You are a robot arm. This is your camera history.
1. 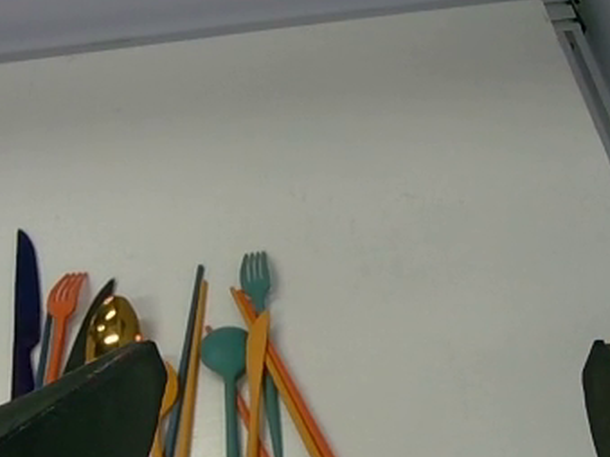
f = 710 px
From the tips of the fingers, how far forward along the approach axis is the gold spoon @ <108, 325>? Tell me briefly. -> Approximately 214 mm.
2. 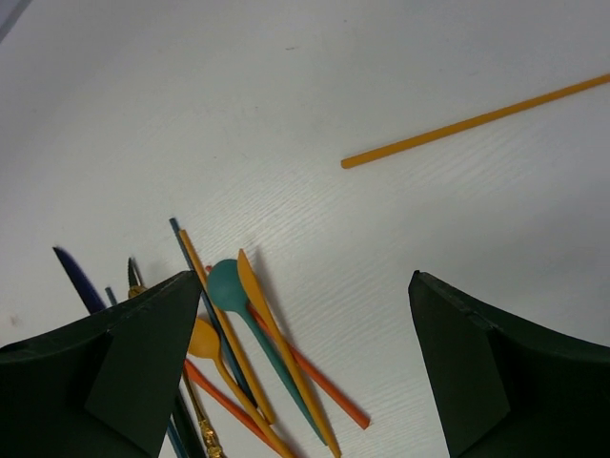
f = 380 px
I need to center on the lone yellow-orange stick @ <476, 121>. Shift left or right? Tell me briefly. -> Right, that's it.
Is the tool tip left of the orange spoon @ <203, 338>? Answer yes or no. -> No
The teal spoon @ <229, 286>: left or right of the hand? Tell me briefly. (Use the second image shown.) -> Left, that's it.
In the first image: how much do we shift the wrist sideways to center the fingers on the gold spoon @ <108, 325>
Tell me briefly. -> It's 187 mm to the left.
